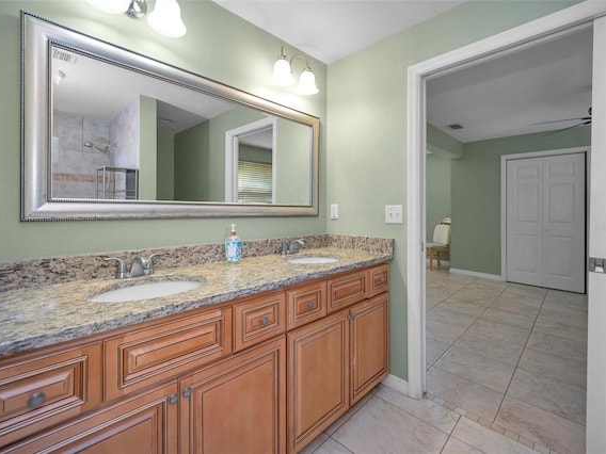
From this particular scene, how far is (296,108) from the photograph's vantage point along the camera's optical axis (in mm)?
2068

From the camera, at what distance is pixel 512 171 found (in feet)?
15.6

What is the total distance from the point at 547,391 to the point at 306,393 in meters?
1.71

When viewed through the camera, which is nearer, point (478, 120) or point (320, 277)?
point (320, 277)

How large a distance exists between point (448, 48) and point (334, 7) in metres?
0.70

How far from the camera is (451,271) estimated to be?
555cm

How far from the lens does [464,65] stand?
1.70m

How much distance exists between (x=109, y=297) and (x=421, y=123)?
1905 millimetres

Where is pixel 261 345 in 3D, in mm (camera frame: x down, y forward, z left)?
(471, 1150, 164)

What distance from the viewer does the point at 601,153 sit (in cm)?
126

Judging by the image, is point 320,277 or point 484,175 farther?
point 484,175

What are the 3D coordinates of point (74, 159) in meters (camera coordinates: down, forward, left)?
(-0.27, 1.17, 0.93)

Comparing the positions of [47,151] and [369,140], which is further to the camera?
[369,140]

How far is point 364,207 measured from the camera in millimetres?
2099

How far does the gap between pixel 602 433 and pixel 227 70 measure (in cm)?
251

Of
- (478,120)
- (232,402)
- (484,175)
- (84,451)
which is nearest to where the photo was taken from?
(84,451)

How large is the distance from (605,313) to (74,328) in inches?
76.0

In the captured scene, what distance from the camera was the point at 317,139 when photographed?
2.22 m

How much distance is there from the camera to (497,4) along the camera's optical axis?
1541 millimetres

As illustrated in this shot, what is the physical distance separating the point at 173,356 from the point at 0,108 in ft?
3.53

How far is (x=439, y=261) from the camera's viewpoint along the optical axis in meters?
5.96

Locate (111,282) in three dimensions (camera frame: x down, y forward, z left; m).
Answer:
(0.22, 1.14, 0.76)

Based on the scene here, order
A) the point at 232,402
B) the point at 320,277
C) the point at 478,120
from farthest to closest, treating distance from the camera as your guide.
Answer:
the point at 478,120, the point at 320,277, the point at 232,402
